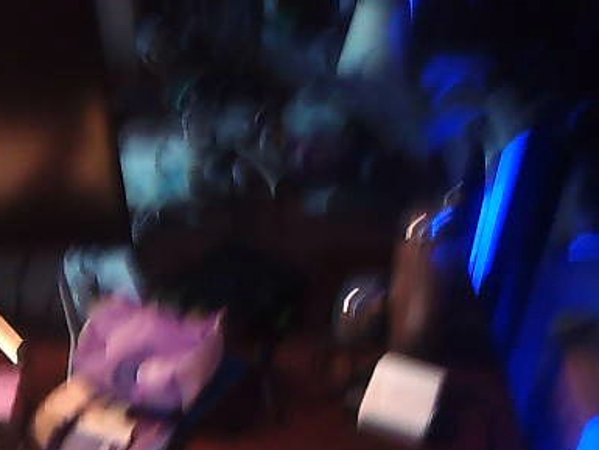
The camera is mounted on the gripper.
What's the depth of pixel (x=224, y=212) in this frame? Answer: I'd say 1130 mm.
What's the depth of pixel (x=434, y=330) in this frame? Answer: I'd say 853 mm.
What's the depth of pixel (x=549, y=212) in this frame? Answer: I'd say 1094 mm.
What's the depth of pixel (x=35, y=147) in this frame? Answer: I'd say 734 mm.
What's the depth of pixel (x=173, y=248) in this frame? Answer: I'd say 1052 mm.
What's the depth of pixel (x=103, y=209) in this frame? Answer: I'd say 779 mm.
